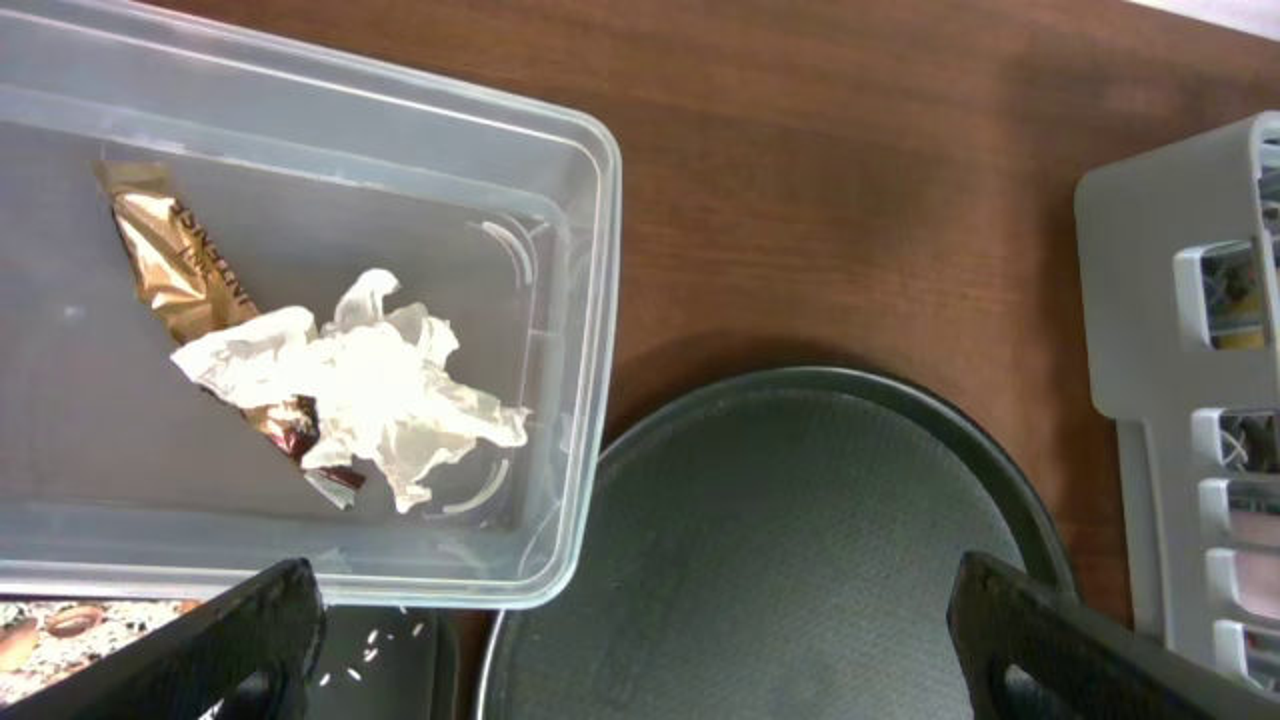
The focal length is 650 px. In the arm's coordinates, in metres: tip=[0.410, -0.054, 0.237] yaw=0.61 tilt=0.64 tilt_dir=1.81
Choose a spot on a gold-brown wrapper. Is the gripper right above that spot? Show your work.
Gold-brown wrapper: pixel (193, 293)
Spot straight below the gripper: (514, 490)
Offset right in the image ≈ -0.143 m
Offset up in the image ≈ 0.087 m
Image right, in the arm's axes = (cos(yaw), sin(yaw)) = (cos(0.61), sin(0.61)) = (0.820, 0.573)
Image up, in the arm's axes = (-sin(yaw), cos(yaw)) = (-0.573, 0.820)
Move = offset right * image right + offset up * image up = -0.143 * (0.820, 0.573) + 0.087 * (-0.573, 0.820) = (-0.167, -0.011) m
Target = tip + move = (0.410, -0.054) + (-0.167, -0.011) = (0.243, -0.065) m
Distance to move = sqrt((-0.167)^2 + (-0.011)^2) = 0.167 m
Lined up (within 0.02 m)? 0.167 >= 0.02, so no
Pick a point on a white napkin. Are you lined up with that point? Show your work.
White napkin: pixel (407, 419)
Spot straight below the gripper: (514, 490)
Offset right in the image ≈ -0.050 m
Offset up in the image ≈ 0.034 m
Image right, in the arm's axes = (cos(yaw), sin(yaw)) = (cos(0.61), sin(0.61)) = (0.820, 0.573)
Image up, in the arm's axes = (-sin(yaw), cos(yaw)) = (-0.573, 0.820)
Move = offset right * image right + offset up * image up = -0.050 * (0.820, 0.573) + 0.034 * (-0.573, 0.820) = (-0.060, -0.001) m
Target = tip + move = (0.410, -0.054) + (-0.060, -0.001) = (0.350, -0.055) m
Distance to move = sqrt((-0.060)^2 + (-0.001)^2) = 0.060 m
Lined up (within 0.02 m)? 0.060 >= 0.02, so no
